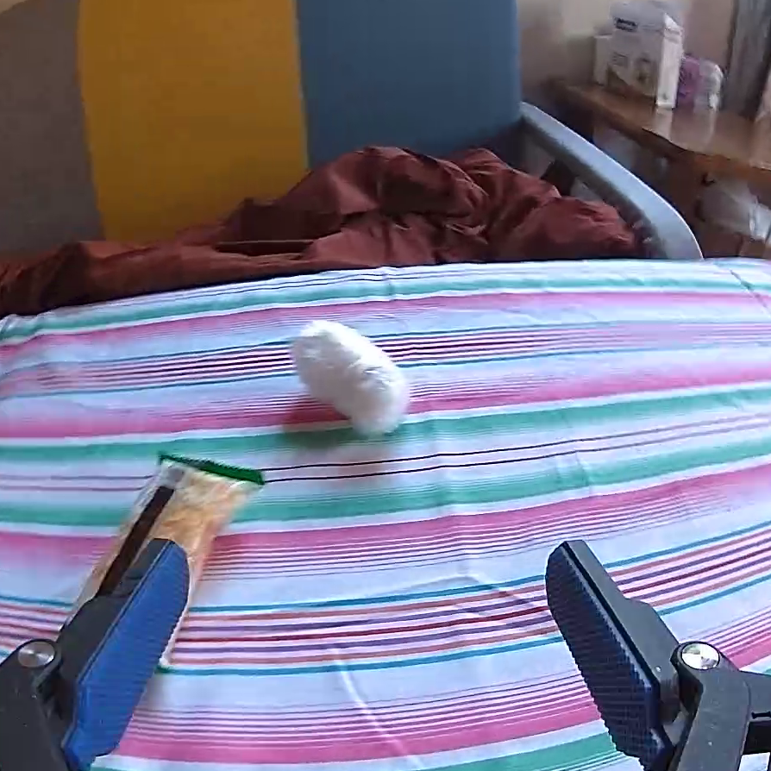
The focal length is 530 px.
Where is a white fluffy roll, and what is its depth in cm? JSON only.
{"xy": [352, 385], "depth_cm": 29.8}
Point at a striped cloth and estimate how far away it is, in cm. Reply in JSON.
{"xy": [542, 485], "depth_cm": 27.6}
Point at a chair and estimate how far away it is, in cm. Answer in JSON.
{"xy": [214, 72], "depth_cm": 73.4}
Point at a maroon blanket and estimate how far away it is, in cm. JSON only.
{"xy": [334, 228], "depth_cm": 52.5}
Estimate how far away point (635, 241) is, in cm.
55.0
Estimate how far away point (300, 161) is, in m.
0.836
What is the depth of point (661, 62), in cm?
81.7
